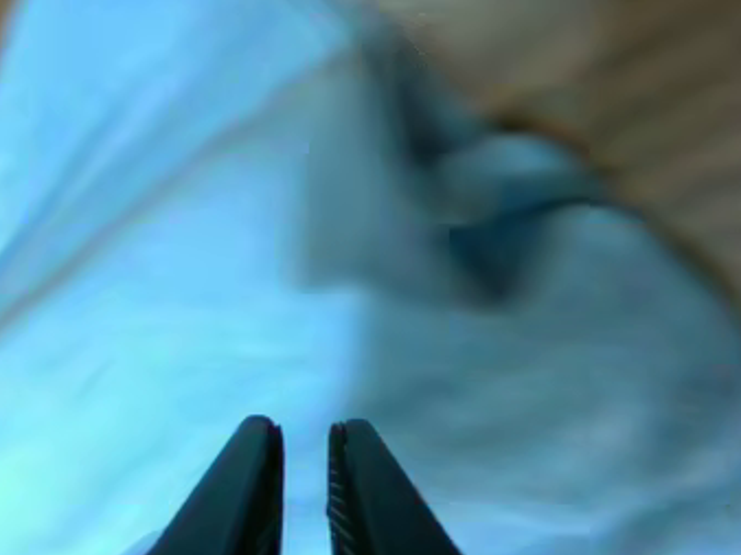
The cloth near (x=174, y=266) is located 6.5 centimetres from the end effector's fingertips.
